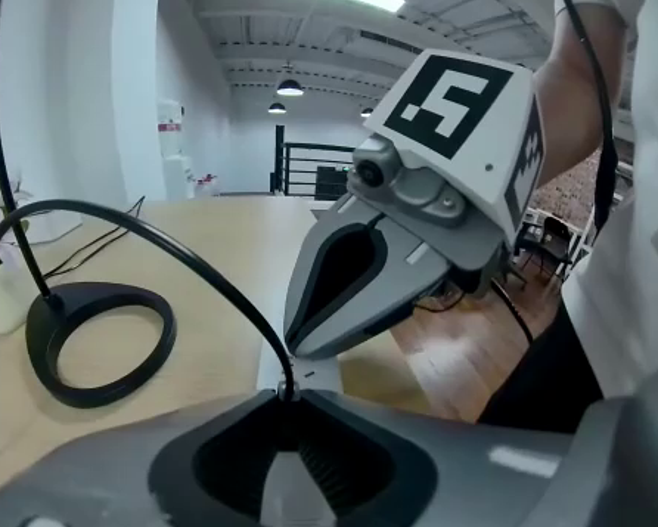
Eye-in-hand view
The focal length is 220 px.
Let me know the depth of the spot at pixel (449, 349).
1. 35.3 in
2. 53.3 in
2
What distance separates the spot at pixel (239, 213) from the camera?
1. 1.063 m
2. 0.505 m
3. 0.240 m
2
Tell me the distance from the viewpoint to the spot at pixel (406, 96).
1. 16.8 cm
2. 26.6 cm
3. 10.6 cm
3
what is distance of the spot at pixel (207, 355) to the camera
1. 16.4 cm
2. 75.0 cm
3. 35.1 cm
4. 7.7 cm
1
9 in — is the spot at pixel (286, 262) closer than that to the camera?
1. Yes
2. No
2
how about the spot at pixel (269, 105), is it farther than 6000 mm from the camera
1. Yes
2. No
2
